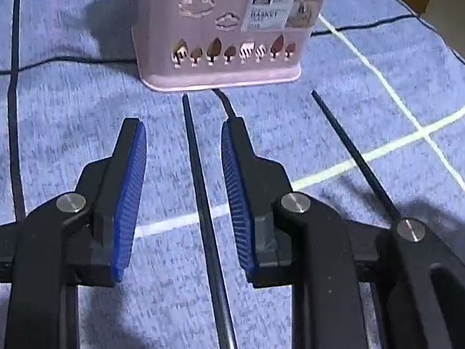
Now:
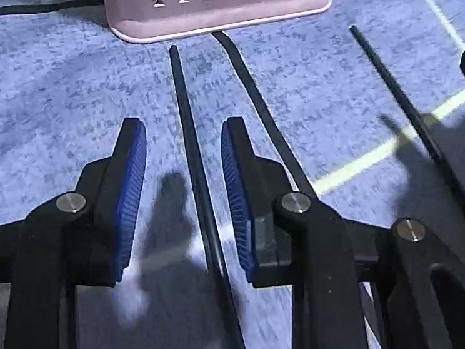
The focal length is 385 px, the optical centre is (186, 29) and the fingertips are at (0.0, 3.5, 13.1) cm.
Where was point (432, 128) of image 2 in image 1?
[369, 162]
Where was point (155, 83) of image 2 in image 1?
[172, 117]
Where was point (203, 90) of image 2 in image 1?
[204, 123]
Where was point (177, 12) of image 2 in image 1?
[189, 72]
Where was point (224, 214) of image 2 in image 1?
[222, 219]
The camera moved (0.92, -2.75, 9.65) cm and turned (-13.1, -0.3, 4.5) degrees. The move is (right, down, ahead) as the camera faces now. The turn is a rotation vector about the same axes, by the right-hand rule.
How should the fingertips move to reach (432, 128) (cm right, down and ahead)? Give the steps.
In image 1: (369, 162)
Lens distortion: large, but it has little effect on this depth
Corrected for the turn = (369, 162) rotated by (13.1, 0.3, -4.5) degrees = (369, 56)
Disparity in y = 56 − 128 = -72 px
Pixels from centre = 56 − 29 = 27 px
Depth = (focal length × move down − pixels from centre × move ahead) / disparity = (385 × (-2.75) − 27 × 9.65) / (-72) = (-1058.75 − 260.55) / (-72) = -1319.3 / (-72) = 18.3 cm
Right of the camera ≈ 14.1 cm
Down from the camera ≈ 5.6 cm
Offset = (right, down, depth) − fingertips = (14.1, 5.6, 18.3) − (0.0, 3.5, 13.1) = (14.1, 2.1, 5.2) cm
Between the fingers? no
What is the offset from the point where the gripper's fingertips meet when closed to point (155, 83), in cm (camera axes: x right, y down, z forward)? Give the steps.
In image 1: (172, 117)
Lens distortion: small
Corrected for the turn = (172, 117) rotated by (13.1, 0.3, -4.5) degrees = (178, 28)
Disparity in y = 28 − 83 = -55 px
Pixels from centre = 28 − 29 = -1 px
Depth = (focal length × move down − pixels from centre × move ahead) / disparity = (385 × (-2.75) − (-1) × 9.65) / (-55) = (-1058.75 − (-9.65)) / (-55) = -1049.1 / (-55) = 19.1 cm
Right of the camera = (x − centre x) × depth / focal length = (155 − 186) × 19.1 / 385 = -1.5 cm
Down from the camera = (y − centre y) × depth / focal length = (83 − 29) × 19.1 / 385 = 2.7 cm
Offset = (right, down, depth) − fingertips = (-1.5, 2.7, 19.1) − (0.0, 3.5, 13.1) = (-1.5, -0.8, 6.0) cm
Between the fingers? no
